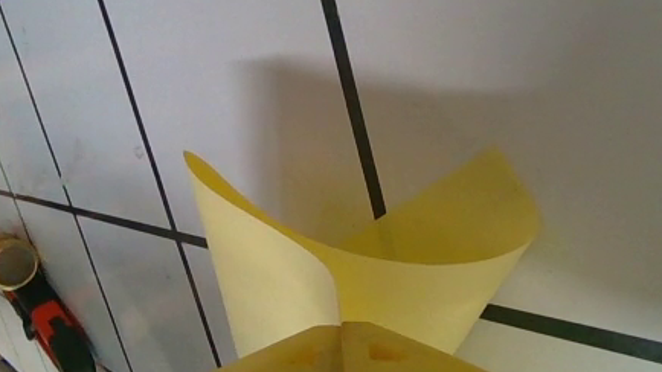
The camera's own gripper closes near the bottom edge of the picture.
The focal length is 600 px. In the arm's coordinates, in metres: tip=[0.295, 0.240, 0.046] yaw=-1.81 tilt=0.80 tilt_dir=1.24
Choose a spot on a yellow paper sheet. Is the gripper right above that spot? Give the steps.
Yellow paper sheet: pixel (424, 269)
Spot straight below the gripper: (405, 309)
Offset right in the picture ~ 0.002 m
Offset up in the picture ~ 0.009 m
Picture right, in the arm's axes = (cos(yaw), sin(yaw)) = (cos(-1.81), sin(-1.81)) = (-0.237, -0.972)
Picture up, in the arm's axes = (-sin(yaw), cos(yaw)) = (0.972, -0.237)
Move = offset right * picture right + offset up * picture up = 0.002 * (-0.237, -0.972) + 0.009 * (0.972, -0.237) = (0.008, -0.004) m
New position = tip + move = (0.295, 0.240) + (0.008, -0.004) = (0.303, 0.236) m
Distance to move = sqrt(0.008**2 + (-0.004)**2) = 0.009 m
Lined up (within 0.02 m)? 0.009 < 0.02, so yes
